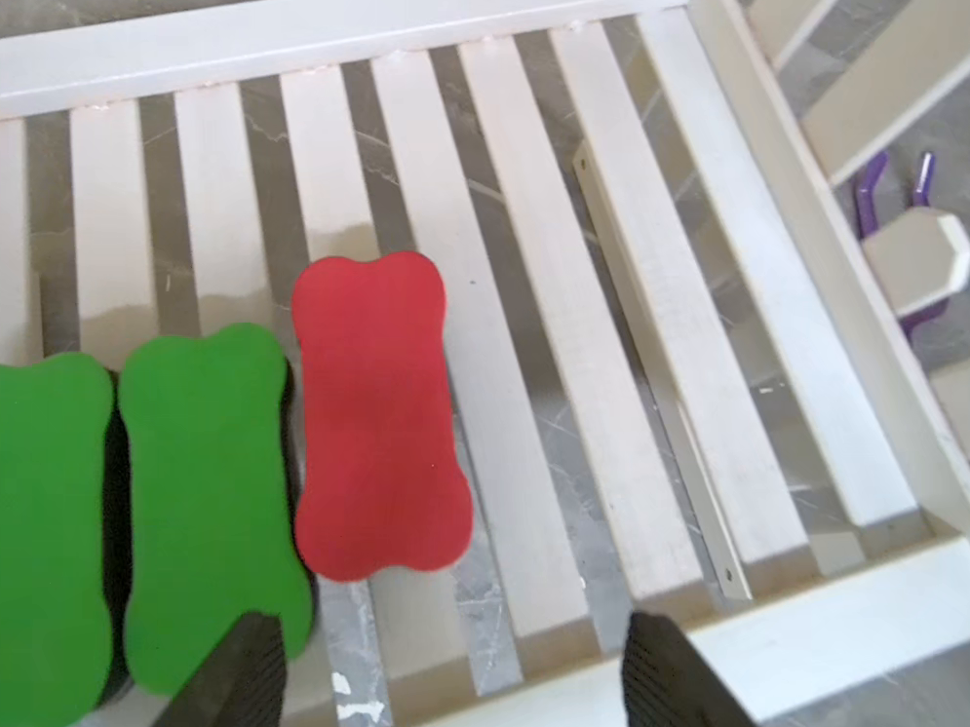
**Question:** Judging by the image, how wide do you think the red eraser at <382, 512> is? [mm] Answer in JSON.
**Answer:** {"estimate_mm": 33}

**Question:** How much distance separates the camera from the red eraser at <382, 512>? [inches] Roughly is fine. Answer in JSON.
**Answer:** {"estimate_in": 6}

